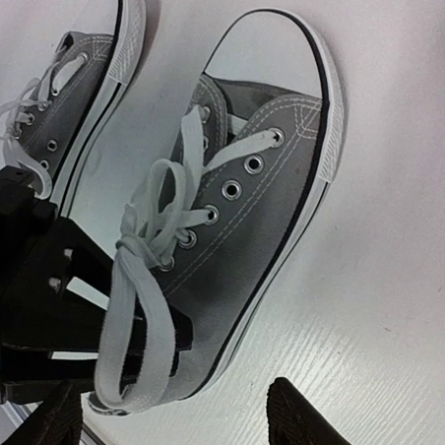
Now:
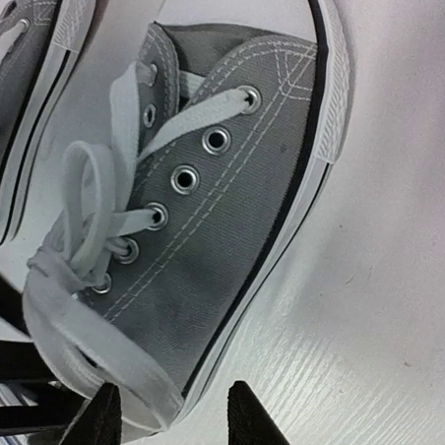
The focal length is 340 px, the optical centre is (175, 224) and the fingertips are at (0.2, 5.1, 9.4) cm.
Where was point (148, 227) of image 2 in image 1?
[204, 222]
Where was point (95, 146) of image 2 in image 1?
[176, 163]
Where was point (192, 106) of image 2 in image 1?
[239, 140]
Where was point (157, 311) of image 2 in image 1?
[203, 287]
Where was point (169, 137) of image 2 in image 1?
[223, 160]
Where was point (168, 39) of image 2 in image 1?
[218, 90]
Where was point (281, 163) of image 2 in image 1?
[295, 181]
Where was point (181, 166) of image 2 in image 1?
[229, 181]
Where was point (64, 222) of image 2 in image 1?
[140, 216]
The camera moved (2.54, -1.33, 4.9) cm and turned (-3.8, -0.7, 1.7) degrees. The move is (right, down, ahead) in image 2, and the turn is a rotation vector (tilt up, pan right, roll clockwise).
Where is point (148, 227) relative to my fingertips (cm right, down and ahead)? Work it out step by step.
In image 1: (204, 222)
Lens distortion: small
With the camera's turn undone = (204, 222) rotated by (3.8, 0.7, -1.7) degrees = (208, 198)
Parallax in x = 208 - 148 = 60 px
Pixels from centre = 208 - 175 = 33 px
Depth = (focal length × move right - pixels from centre × move ahead) / parallax = (340 × 2.54 - 33 × 4.9) / 60 = (863.6 - 161.7) / 60 = 701.9 / 60 = 11.7 cm
Right of the camera = (x - centre x) × depth / focal length = (148 - 175) × 11.7 / 340 = -0.9 cm
Down from the camera = (y - centre y) × depth / focal length = (227 - 224) × 11.7 / 340 = 0.1 cm
Offset = (right, down, depth) - fingertips = (-0.9, 0.1, 11.7) - (0.2, 5.1, 9.4) = (-1.1, -5.0, 2.3) cm
Is that point where the fingertips would close? no
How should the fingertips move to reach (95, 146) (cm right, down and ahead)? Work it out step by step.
In image 1: (176, 163)
Lens distortion: small
With the camera's turn undone = (176, 163) rotated by (3.8, 0.7, -1.7) degrees = (178, 139)
Parallax in x = 178 - 95 = 83 px
Pixels from centre = 178 - 175 = 3 px
Depth = (focal length × move right - pixels from centre × move ahead) / parallax = (340 × 2.54 - 3 × 4.9) / 83 = (863.6 - 14.7) / 83 = 848.9 / 83 = 10.2 cm
Right of the camera = (x - centre x) × depth / focal length = (95 - 175) × 10.2 / 340 = -2.4 cm
Down from the camera = (y - centre y) × depth / focal length = (146 - 224) × 10.2 / 340 = -2.3 cm
Offset = (right, down, depth) - fingertips = (-2.4, -2.3, 10.2) - (0.2, 5.1, 9.4) = (-2.6, -7.4, 0.8) cm
Is that point where the fingertips would close? no
